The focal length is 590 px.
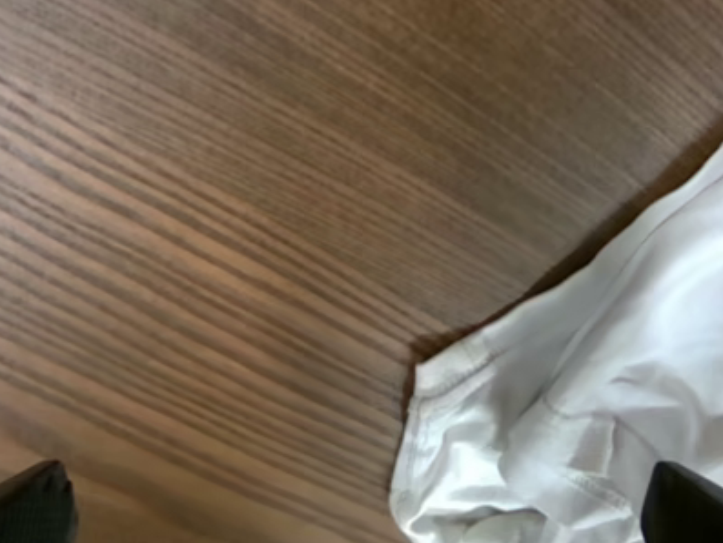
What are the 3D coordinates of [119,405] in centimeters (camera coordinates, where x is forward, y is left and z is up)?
(21.5, 8.9, -4.9)

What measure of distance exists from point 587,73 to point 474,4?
38 mm

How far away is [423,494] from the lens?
24.7 cm

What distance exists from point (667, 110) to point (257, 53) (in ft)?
0.383

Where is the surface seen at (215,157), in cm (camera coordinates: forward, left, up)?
(16.9, 4.1, 3.2)

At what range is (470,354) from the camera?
0.694 ft

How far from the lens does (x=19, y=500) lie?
0.263ft

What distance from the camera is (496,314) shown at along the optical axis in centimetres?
20.4

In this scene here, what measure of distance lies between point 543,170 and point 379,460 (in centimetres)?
13.2

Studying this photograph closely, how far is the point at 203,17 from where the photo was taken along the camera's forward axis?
0.150m

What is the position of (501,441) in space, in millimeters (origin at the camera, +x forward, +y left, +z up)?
(237, -57, -69)

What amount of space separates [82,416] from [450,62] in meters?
0.177

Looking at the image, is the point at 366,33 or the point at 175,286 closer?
the point at 366,33

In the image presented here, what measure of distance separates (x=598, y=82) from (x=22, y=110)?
15.7 cm

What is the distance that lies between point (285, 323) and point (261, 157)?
0.192 ft

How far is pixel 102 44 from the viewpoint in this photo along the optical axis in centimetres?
15.2

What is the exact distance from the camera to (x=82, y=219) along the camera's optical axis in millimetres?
177

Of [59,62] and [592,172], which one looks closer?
[59,62]

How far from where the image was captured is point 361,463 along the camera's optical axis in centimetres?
23.9

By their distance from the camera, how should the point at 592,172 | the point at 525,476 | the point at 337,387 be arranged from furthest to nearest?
the point at 525,476 > the point at 337,387 > the point at 592,172

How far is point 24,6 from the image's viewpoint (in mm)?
146

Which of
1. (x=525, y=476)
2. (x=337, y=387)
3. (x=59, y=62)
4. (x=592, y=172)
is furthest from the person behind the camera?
(x=525, y=476)

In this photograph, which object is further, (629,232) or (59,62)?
(629,232)
